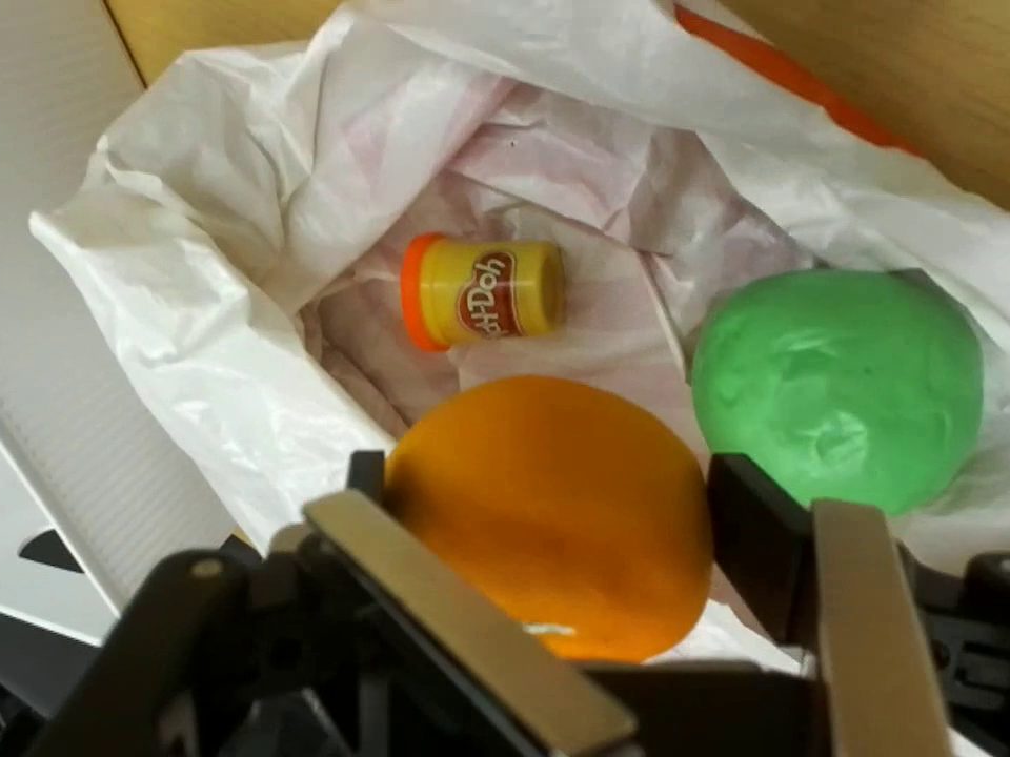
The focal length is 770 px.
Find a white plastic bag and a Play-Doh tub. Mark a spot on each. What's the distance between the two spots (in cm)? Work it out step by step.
White plastic bag: pixel (203, 314), depth ≈ 24.3 cm
Play-Doh tub: pixel (486, 291), depth ≈ 29.5 cm
Gap across the image ≈ 9.5 cm
Depth gap = 29.5 - 24.3 = 5.2 cm
Total distance = √(gap across the image² + depth gap²) = √(9.5² + 5.2²) = 10.8 cm
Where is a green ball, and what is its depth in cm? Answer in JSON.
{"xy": [835, 388], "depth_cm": 21.0}
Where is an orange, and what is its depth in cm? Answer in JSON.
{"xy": [558, 526], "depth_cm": 13.3}
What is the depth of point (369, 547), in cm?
11.0
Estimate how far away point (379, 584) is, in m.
0.10
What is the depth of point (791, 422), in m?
0.22
